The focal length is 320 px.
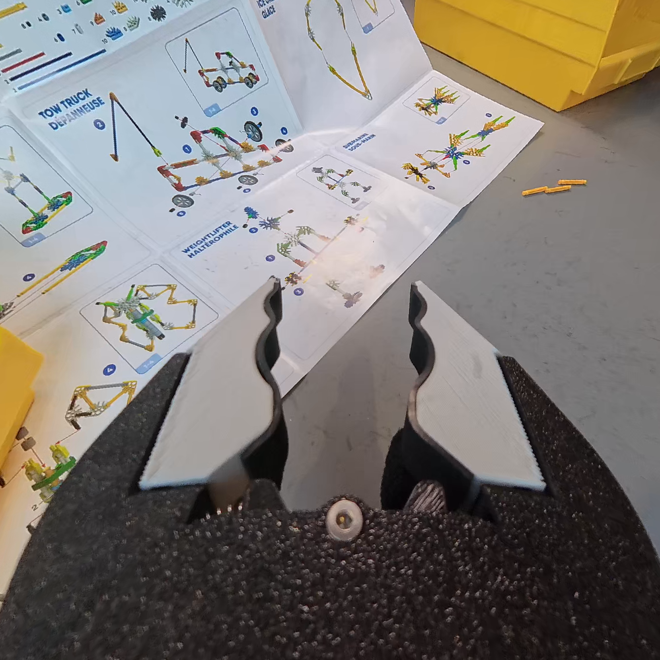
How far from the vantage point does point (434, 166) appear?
0.293 meters

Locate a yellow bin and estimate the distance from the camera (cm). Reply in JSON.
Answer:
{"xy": [526, 30], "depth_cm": 32.6}

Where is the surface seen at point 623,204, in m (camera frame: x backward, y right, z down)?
(-0.265, 0.264, -0.113)

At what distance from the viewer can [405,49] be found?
0.342 meters

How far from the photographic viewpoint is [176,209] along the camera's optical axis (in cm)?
26.2

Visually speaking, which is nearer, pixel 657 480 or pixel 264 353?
pixel 264 353

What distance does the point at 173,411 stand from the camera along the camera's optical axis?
0.259 feet

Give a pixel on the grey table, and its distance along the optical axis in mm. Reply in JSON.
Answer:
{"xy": [568, 307], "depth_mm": 211}

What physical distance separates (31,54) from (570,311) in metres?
0.386

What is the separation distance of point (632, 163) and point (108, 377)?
485mm

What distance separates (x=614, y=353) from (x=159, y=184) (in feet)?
1.164

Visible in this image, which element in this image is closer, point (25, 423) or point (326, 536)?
point (326, 536)

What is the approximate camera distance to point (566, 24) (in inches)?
11.59

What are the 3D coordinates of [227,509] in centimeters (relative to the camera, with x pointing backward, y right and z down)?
(-6.8, -2.0, 3.6)

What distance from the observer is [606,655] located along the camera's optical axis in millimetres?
39

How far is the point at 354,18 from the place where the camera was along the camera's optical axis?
0.312 m

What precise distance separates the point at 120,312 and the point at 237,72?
221 millimetres

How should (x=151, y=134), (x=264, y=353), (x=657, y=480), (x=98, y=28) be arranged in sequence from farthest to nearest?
(x=151, y=134), (x=98, y=28), (x=657, y=480), (x=264, y=353)

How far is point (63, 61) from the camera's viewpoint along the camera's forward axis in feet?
0.706

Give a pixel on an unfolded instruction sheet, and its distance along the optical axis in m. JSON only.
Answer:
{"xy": [175, 142], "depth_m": 0.268}
